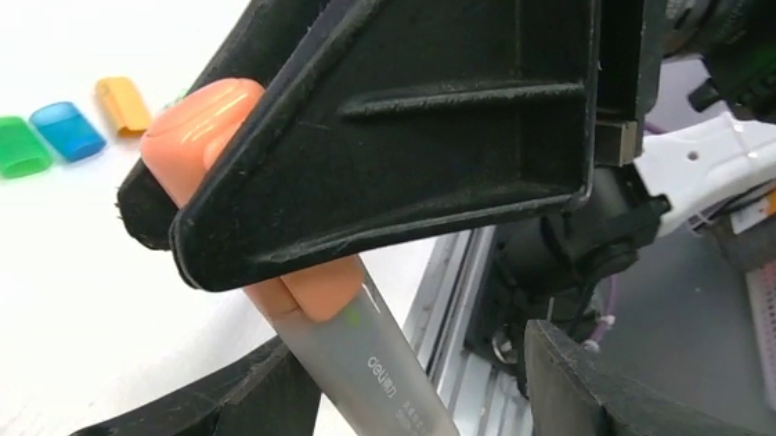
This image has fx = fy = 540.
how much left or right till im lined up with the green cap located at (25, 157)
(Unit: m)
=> Should be 0.227 m to the left.
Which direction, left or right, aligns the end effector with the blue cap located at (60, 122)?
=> Left, I think.
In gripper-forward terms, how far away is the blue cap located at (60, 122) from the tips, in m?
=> 0.185 m.
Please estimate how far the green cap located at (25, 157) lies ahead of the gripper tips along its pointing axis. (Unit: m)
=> About 0.154 m, forward only.
